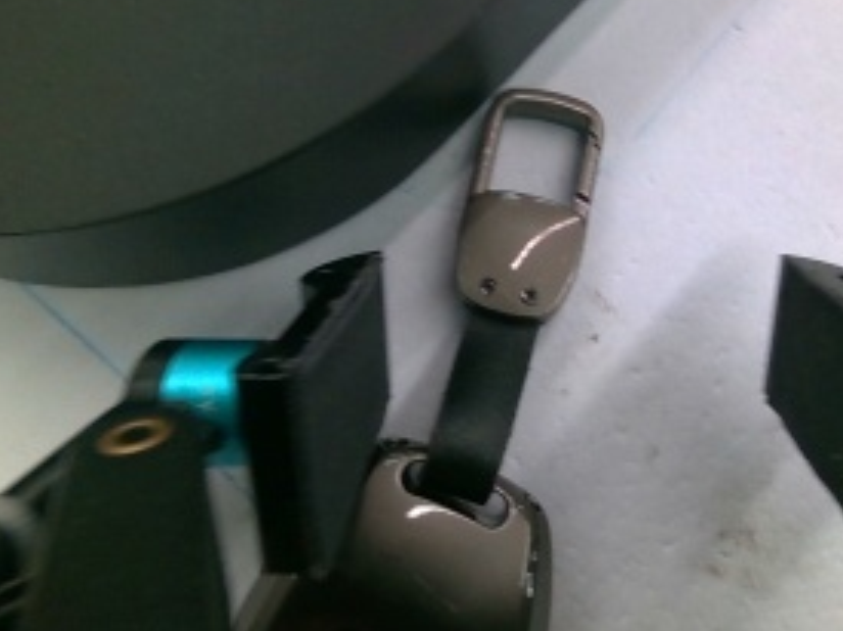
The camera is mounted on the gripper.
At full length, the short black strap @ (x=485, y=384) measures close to 2.8 centimeters.
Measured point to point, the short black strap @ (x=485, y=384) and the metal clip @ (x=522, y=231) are 2.7 centimeters apart.
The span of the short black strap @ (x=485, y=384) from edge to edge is 1.0 centimeters.
